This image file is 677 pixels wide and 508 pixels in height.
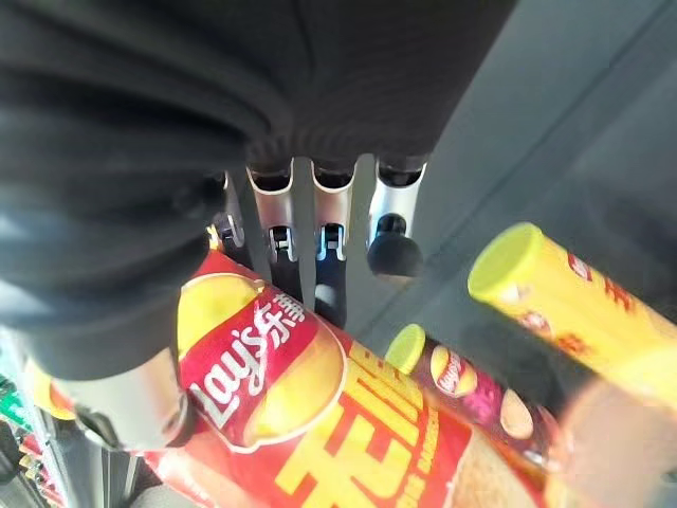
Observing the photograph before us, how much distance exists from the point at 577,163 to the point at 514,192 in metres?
0.06

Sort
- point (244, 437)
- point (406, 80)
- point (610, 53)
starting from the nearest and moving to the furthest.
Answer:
point (406, 80)
point (244, 437)
point (610, 53)

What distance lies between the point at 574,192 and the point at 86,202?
392 mm

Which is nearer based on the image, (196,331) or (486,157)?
(196,331)

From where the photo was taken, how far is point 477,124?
324mm

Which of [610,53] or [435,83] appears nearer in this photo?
[435,83]

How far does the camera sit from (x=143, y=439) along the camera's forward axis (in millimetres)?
76

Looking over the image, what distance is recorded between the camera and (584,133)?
0.29m

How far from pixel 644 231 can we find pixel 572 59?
17.2 cm

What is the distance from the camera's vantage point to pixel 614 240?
1.070ft

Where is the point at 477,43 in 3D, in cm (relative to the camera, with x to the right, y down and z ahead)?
(2.5, -3.7, 5.5)

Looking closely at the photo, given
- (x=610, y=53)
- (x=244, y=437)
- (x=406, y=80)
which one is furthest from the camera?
(x=610, y=53)

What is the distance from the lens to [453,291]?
1.446 feet

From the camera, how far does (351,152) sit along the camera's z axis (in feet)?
0.28

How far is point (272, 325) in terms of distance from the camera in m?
0.10

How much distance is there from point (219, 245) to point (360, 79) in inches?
3.48

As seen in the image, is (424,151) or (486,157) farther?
(486,157)

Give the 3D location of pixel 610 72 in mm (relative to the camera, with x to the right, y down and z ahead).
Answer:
(228, -157, 262)

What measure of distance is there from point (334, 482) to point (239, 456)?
2.6 centimetres

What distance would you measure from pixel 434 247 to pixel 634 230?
18.6cm

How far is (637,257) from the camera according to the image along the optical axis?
323mm

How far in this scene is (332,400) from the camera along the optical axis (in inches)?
3.74

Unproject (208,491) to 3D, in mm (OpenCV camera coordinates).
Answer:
(-29, 57, 86)
